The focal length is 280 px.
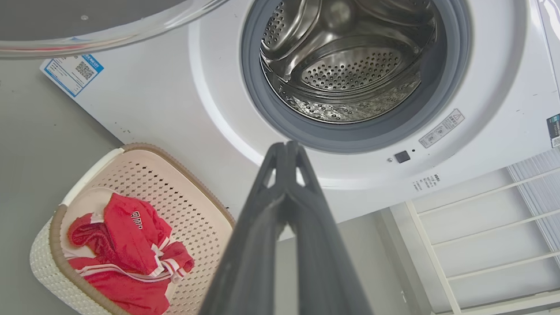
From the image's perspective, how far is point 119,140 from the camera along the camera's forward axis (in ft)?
1.98

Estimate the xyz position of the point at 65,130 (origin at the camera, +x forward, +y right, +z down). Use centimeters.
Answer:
(53.4, -40.2, -5.0)

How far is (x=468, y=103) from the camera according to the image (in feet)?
1.42

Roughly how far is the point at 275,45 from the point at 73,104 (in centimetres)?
50.7

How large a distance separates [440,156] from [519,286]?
1930 mm

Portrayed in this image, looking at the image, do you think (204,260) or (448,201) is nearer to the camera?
(204,260)

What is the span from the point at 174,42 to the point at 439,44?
397 mm

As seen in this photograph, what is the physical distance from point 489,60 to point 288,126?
329 millimetres

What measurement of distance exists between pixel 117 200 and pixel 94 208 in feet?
0.12

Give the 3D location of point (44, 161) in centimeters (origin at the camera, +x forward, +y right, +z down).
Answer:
(49.0, -40.2, 0.6)

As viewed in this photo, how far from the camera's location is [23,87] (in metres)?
0.50

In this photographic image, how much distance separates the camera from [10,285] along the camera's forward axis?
403 millimetres

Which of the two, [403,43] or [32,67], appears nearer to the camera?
[32,67]

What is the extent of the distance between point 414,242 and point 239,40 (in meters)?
2.07

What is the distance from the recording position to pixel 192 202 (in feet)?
1.88

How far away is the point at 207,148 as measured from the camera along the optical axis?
55.4 cm

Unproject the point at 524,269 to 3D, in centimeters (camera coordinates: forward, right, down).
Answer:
(170.9, 152.1, 70.0)

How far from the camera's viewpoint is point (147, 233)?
533 mm

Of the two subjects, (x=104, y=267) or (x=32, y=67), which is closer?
(x=104, y=267)

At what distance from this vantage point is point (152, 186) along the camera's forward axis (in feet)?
1.82

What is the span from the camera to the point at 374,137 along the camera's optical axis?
1.661 feet

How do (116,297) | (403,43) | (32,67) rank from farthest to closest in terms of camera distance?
(403,43) > (32,67) > (116,297)

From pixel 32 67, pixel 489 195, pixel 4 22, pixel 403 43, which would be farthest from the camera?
pixel 489 195
